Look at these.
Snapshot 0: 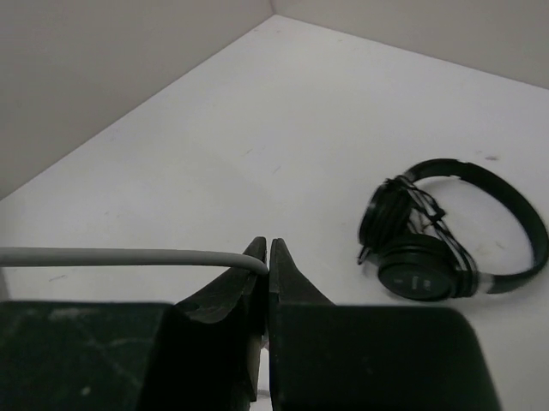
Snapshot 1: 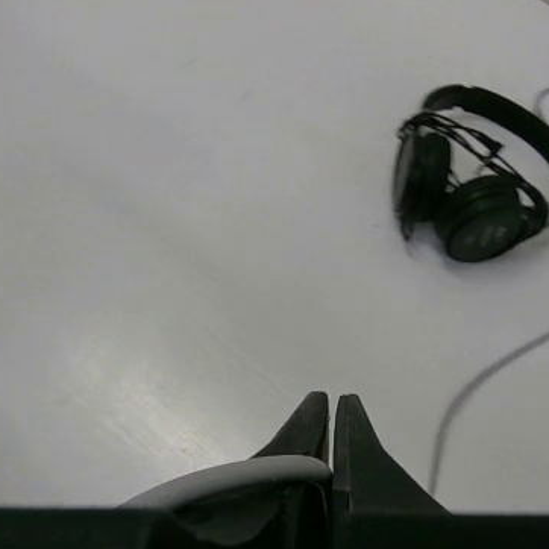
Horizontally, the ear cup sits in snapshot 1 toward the right.
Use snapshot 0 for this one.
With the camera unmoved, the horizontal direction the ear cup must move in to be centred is left.
